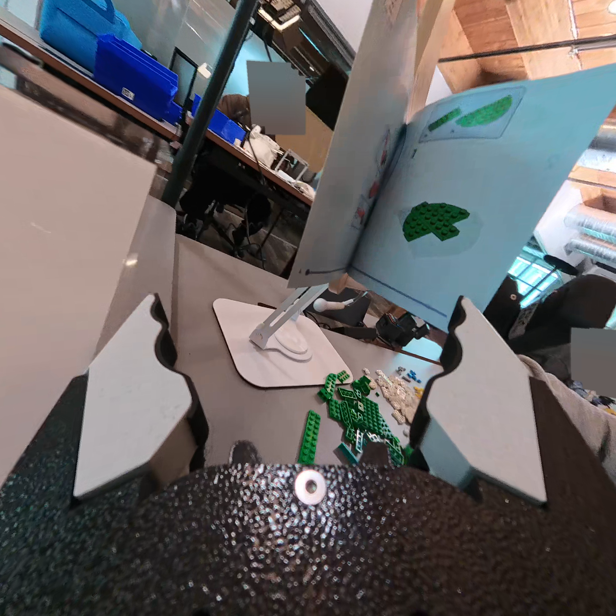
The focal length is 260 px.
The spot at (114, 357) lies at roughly 83 mm from the camera.
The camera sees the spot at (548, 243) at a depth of 4572 mm.
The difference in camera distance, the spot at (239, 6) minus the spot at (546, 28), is -2043 mm.
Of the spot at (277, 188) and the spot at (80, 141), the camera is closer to the spot at (80, 141).
